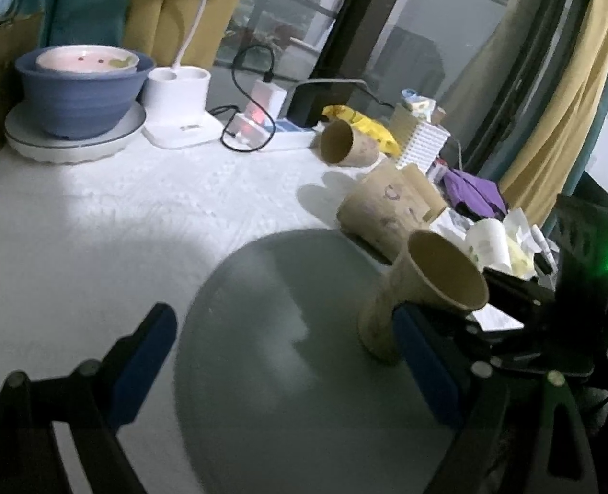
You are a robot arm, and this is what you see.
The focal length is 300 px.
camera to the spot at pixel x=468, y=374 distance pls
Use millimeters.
72
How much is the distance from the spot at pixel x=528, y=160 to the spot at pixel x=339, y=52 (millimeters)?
915
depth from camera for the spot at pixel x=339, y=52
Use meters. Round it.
0.48
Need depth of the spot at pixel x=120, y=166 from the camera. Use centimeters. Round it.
24
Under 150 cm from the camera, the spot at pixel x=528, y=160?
Yep.
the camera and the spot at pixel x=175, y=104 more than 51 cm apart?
Nope.
